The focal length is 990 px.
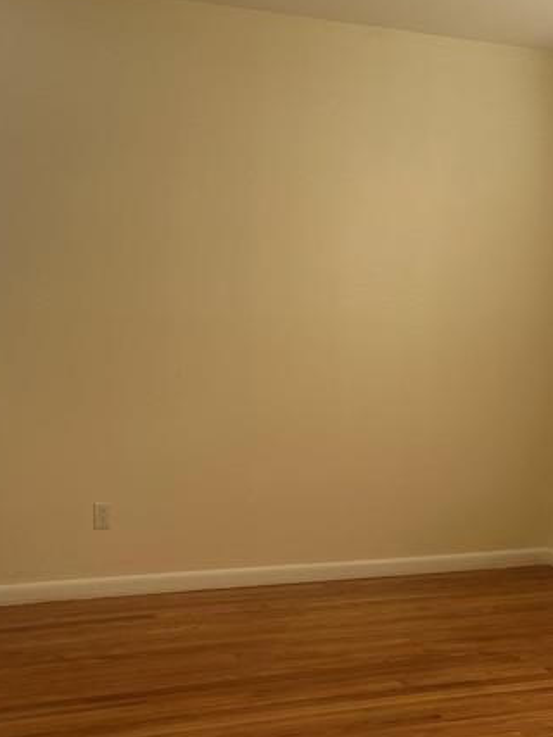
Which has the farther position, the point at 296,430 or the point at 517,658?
the point at 296,430

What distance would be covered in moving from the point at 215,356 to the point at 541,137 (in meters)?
1.96

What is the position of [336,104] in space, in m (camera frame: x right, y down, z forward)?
(0.26, -1.16, 4.58)

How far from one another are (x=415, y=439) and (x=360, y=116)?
1.52 meters

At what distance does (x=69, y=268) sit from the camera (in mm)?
4187

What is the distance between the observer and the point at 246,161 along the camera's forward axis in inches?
175

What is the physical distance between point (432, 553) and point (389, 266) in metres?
1.45

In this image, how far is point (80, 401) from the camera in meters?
4.24

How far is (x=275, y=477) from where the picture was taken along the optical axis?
4602 millimetres

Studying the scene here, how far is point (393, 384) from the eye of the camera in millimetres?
4782

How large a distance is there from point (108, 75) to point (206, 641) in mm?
2333

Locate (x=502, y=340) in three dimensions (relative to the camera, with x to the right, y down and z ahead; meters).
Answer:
(1.12, -0.13, 5.00)

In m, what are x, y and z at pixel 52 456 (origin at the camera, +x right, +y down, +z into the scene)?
(-0.96, 0.38, 4.20)

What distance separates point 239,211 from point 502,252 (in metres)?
1.37

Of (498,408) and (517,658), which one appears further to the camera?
(498,408)

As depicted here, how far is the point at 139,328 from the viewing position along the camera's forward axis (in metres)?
4.31

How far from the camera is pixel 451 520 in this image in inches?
197

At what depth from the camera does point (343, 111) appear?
4.59 meters

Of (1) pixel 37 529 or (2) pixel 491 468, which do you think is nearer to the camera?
(1) pixel 37 529

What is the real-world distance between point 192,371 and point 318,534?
1.02 meters

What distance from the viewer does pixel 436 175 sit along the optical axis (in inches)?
189
